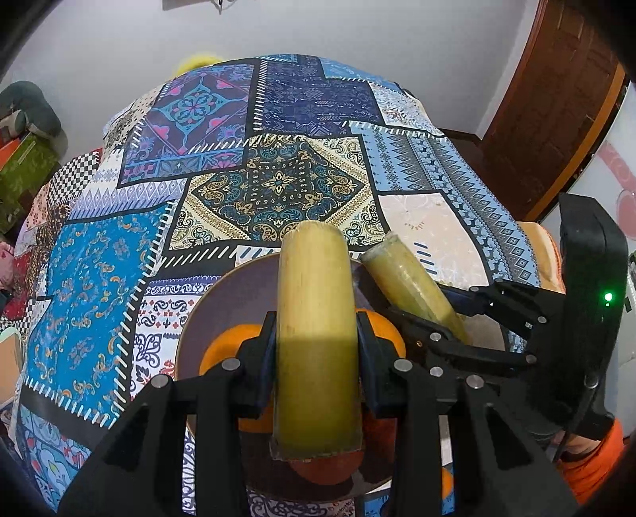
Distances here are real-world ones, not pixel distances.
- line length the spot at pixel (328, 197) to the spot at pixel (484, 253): 186 mm
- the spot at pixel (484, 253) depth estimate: 223 mm
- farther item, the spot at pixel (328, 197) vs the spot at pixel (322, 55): the spot at pixel (322, 55)
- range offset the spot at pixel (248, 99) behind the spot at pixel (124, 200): 66 mm
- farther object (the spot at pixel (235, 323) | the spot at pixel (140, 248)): the spot at pixel (140, 248)
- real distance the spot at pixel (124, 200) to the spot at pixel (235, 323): 256 mm
